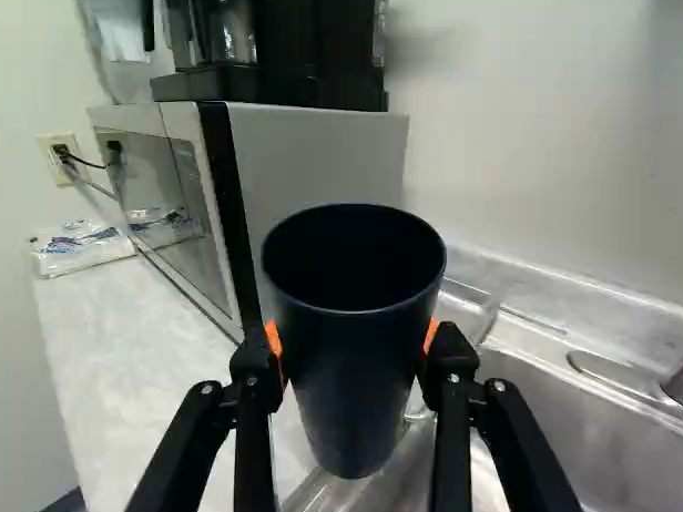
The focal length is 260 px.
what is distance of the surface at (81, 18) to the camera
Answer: 466 mm.
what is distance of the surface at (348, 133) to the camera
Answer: 377 mm.
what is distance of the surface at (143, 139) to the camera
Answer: 357 mm.
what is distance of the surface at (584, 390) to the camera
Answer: 340 mm.
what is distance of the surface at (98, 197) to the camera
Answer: 704 mm.
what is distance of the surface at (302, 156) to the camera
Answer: 330 mm.
